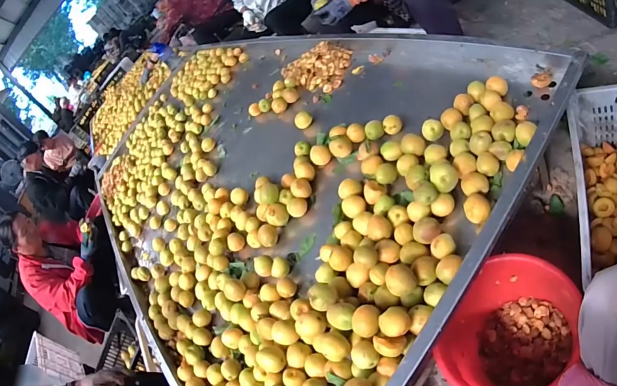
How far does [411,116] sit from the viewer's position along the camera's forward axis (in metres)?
0.84

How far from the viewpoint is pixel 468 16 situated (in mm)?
1516

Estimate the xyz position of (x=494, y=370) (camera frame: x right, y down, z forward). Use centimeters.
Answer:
(40.3, 41.2, 74.3)

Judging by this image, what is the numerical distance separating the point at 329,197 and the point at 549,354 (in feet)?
1.99

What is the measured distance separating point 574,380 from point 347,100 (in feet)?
2.77

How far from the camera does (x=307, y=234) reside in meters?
0.84

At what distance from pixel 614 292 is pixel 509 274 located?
1.128 feet

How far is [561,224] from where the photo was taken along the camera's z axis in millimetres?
862

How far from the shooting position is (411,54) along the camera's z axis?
959 millimetres

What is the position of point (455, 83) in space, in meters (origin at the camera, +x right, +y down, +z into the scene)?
(0.331, -0.257, 0.826)

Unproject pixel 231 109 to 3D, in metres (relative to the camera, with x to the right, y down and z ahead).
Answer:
(-0.302, -0.312, 1.439)

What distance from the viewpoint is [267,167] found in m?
1.07

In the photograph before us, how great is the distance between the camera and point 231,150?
1256 millimetres

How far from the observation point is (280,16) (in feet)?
6.52

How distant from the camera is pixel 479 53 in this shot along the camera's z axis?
79.7cm
